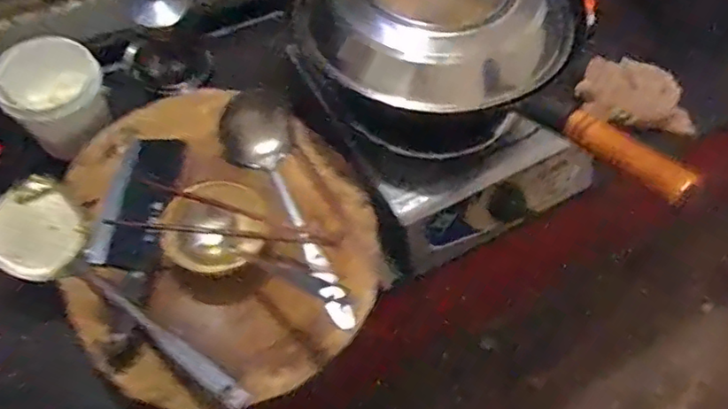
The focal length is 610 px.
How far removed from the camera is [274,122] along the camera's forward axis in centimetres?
77.3

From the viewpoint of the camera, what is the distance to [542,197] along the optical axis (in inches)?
31.79

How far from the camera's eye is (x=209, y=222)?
68.1 centimetres

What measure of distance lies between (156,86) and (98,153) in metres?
0.180

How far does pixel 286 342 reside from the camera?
2.174 feet

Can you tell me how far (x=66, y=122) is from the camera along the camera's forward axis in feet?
2.643

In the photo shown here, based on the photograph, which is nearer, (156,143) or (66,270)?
(66,270)

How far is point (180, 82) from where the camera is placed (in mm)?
928

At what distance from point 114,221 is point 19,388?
0.198m

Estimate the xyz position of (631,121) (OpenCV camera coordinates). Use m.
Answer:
(0.398, -0.123, 0.901)

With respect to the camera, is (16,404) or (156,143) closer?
(16,404)

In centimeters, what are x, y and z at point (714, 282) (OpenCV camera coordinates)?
(91.3, 20.4, 158.3)

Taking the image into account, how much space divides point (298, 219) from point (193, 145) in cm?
17.2

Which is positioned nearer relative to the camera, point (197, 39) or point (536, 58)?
point (536, 58)

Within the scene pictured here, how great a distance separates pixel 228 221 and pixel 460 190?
0.283 metres

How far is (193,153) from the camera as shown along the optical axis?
762 mm

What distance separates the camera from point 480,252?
79.2 cm

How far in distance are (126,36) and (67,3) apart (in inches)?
4.15

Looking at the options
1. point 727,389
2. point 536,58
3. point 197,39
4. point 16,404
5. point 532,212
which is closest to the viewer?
point 16,404

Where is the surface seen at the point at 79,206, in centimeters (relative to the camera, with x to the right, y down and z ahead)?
(-33.7, 0.3, 71.9)

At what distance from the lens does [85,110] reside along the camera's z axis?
2.707 ft

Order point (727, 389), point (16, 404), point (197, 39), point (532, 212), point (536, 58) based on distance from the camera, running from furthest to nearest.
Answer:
point (727, 389) > point (197, 39) > point (532, 212) > point (536, 58) > point (16, 404)

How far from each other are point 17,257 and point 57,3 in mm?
398
